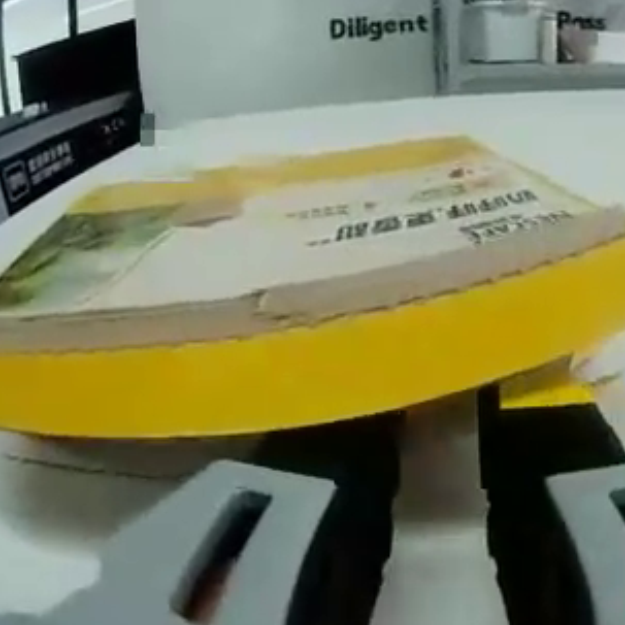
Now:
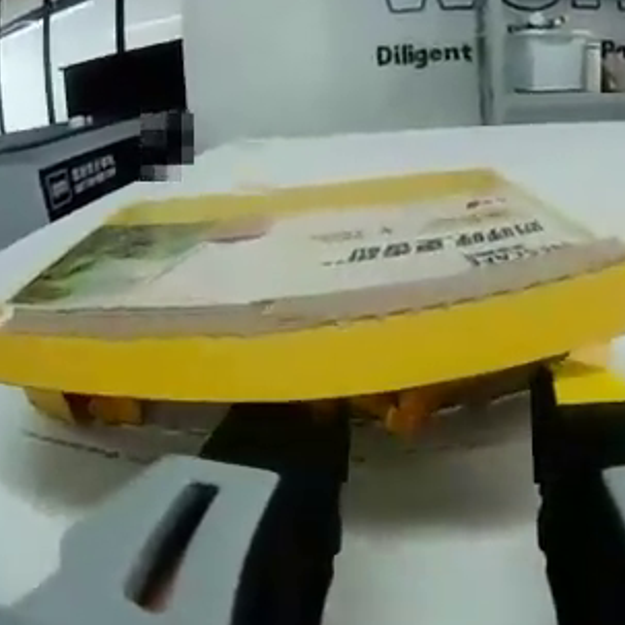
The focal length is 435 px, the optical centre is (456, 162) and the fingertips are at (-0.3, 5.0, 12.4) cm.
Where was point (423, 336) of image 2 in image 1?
[448, 328]
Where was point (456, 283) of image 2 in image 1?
[459, 262]
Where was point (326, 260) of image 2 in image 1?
[311, 240]
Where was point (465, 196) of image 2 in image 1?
[447, 165]
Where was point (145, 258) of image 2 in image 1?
[112, 249]
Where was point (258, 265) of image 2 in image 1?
[236, 249]
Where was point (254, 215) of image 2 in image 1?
[224, 194]
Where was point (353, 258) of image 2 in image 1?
[340, 237]
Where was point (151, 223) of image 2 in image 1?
[115, 209]
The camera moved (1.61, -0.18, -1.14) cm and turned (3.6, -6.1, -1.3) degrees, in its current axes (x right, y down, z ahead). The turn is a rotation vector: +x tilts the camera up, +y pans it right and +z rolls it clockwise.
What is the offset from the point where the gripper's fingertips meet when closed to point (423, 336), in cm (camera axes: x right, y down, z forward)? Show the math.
Match in image 1: (448, 328)
Lens distortion: small
Corrected for the turn = (448, 328) rotated by (-3.6, 6.1, 1.3) degrees = (491, 361)
Parallax in x = 491 - 423 = 68 px
Pixels from centre = 491 - 456 = 35 px
Depth = (focal length · move right - pixels from centre · move ahead) / parallax = (435 · 1.61 - 35 · (-1.14)) / 68 = (700.35 - (-39.9)) / 68 = 740.25 / 68 = 10.9 cm
Right of the camera ≈ -0.9 cm
Down from the camera ≈ 4.6 cm
Offset = (right, down, depth) - fingertips = (-0.9, 4.6, 10.9) - (-0.3, 5.0, 12.4) = (-0.6, -0.4, -1.5) cm
Between the fingers? yes
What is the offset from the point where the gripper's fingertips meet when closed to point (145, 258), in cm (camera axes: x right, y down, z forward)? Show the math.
Match in image 1: (112, 249)
Lens distortion: too large to triangulate
Depth by eye ≈ 14.8 cm
Right of the camera ≈ -13.3 cm
Down from the camera ≈ 4.1 cm
Offset = (right, down, depth) - fingertips = (-13.3, 4.1, 14.8) - (-0.3, 5.0, 12.4) = (-13.0, -0.9, 2.4) cm
Between the fingers? no
